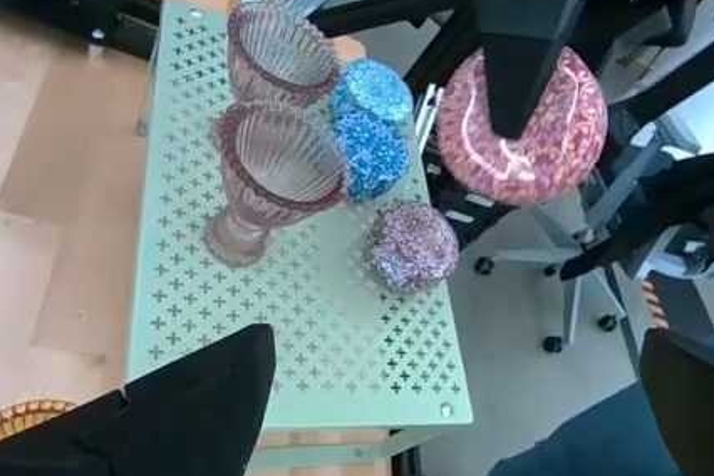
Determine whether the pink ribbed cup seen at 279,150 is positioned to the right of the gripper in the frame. no
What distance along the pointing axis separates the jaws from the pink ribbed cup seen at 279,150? 7.2 inches
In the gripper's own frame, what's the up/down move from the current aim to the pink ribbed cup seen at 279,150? 0.4 inches up
